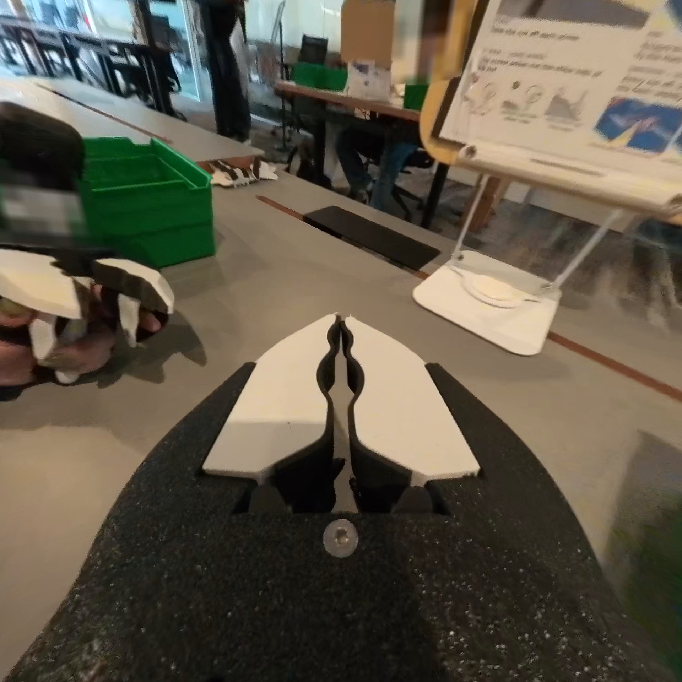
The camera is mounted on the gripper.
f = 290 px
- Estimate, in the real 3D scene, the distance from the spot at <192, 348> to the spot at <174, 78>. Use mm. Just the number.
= 4788
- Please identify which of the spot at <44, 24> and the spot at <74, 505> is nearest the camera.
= spot at <74, 505>
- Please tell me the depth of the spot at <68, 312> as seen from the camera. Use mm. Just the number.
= 141
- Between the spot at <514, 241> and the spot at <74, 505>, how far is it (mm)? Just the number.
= 2810
